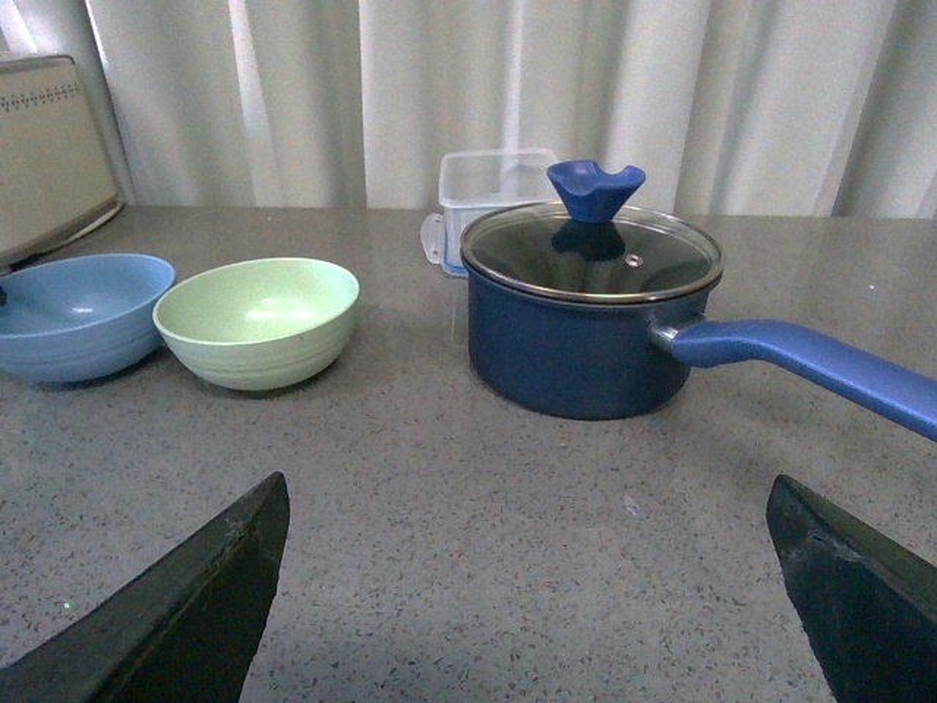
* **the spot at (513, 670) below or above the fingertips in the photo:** below
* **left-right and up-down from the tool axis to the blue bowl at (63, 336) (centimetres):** left 25.6 and down 9.5
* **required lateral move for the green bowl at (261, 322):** left
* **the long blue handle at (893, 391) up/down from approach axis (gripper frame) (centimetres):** down 5.7
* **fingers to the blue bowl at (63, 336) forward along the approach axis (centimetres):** 23.5
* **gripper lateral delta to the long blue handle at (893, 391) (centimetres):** right 16.2
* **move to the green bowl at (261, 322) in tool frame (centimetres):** left 16.9, down 13.1 and forward 32.5
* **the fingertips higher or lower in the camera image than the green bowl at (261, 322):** lower
